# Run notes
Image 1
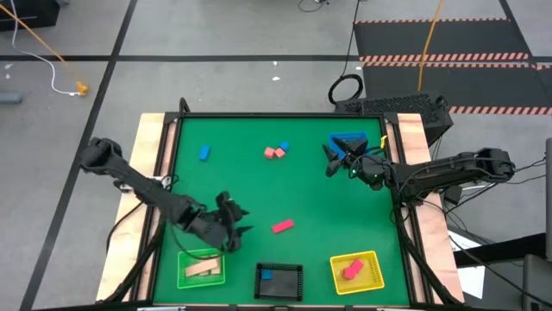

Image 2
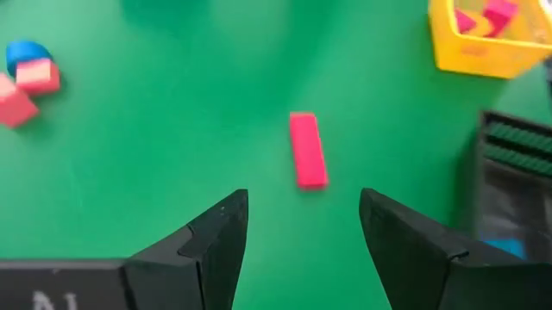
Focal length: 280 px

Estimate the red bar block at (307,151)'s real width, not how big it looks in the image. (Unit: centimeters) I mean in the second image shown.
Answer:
2.8
